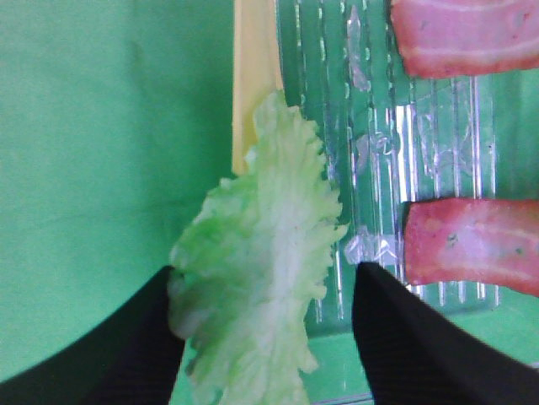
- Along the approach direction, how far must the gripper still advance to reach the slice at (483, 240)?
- ~8.3 cm.
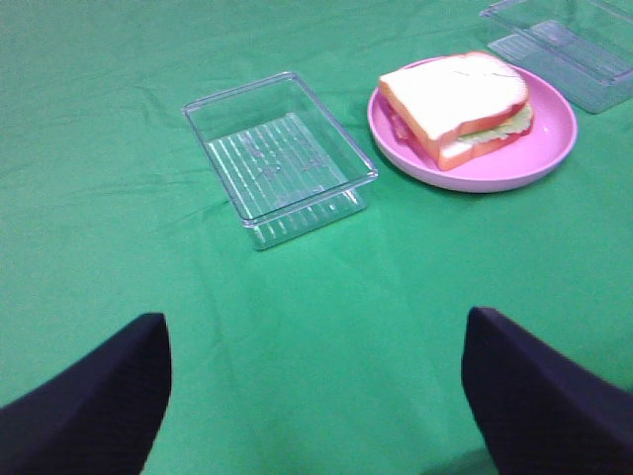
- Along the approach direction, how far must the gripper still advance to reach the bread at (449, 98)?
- ~40.9 cm.
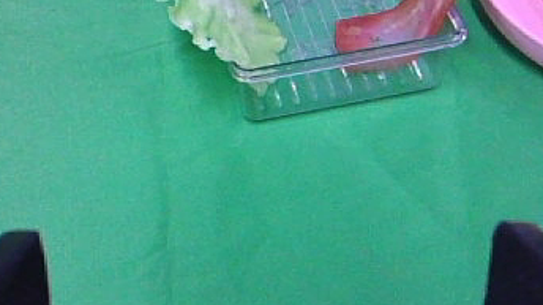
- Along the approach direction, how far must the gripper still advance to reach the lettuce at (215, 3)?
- ~31.9 cm.
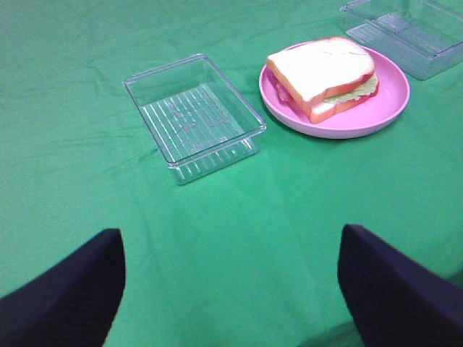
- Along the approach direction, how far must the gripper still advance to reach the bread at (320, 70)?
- ~41.3 cm.
